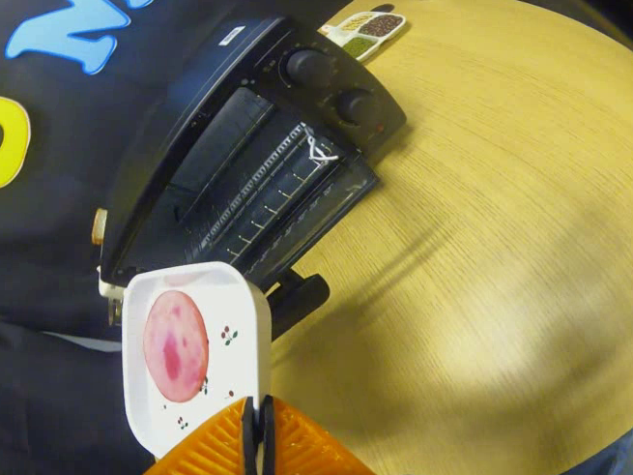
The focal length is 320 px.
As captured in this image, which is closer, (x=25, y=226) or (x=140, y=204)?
(x=140, y=204)

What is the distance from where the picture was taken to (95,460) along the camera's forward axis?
439 mm

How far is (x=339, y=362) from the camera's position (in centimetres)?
27.8

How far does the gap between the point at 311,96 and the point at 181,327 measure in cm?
21.6

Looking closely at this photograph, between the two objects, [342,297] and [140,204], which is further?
[342,297]

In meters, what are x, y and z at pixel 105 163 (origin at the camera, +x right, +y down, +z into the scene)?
(-0.467, -0.216, 0.593)

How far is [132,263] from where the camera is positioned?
0.935ft

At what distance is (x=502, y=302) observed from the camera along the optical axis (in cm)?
20.6

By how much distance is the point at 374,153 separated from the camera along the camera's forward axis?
0.987 feet

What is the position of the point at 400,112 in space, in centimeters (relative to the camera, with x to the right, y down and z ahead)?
(8.3, -13.8, 27.5)

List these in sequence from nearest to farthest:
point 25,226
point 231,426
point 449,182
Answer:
point 231,426
point 449,182
point 25,226

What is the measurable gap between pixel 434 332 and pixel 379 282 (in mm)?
72

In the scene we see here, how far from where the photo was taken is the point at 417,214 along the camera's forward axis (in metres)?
0.27

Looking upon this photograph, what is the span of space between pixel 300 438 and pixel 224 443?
0.092 ft

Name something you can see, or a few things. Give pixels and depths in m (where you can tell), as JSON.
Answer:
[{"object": "food", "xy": [174, 345], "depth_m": 0.168}, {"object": "small white tray", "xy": [233, 302], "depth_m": 0.154}, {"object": "black toaster oven", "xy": [261, 152]}]

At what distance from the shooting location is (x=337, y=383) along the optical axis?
27.1cm

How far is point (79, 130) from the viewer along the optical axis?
516mm

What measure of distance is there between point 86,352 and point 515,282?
97.4cm
